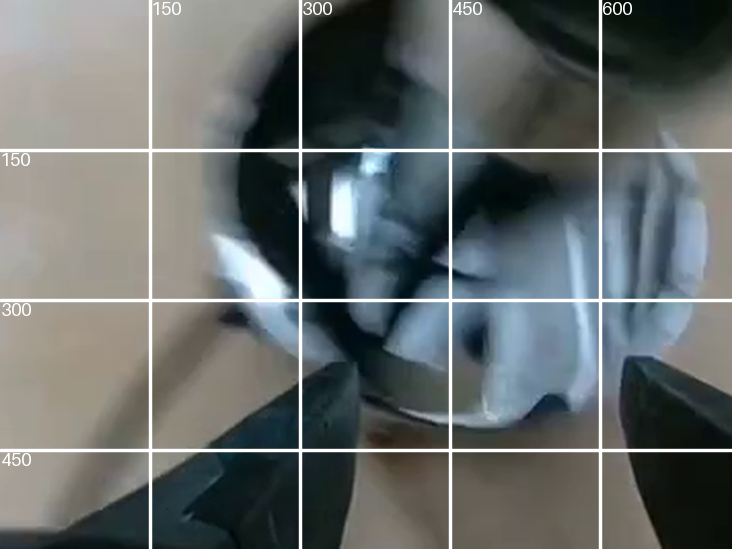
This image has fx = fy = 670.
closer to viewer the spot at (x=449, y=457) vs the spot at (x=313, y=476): spot at (x=313, y=476)
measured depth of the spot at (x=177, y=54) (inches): 8
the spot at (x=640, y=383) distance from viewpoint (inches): 4
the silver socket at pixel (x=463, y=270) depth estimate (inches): 5
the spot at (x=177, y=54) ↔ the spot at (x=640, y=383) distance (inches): 6
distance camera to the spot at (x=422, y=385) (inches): 5
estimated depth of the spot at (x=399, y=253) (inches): 5
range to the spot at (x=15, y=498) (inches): 5
